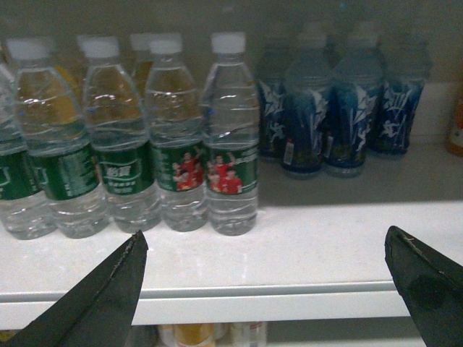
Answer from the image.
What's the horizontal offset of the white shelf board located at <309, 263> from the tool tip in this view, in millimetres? Right: 70mm
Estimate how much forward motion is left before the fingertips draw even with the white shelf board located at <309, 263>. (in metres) About 0.155m
